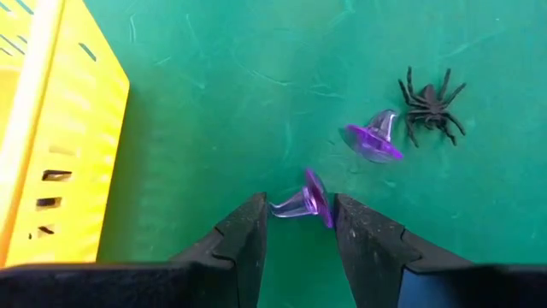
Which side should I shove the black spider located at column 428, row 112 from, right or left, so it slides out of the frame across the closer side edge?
Left.

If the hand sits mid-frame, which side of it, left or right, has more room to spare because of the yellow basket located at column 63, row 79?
Right.

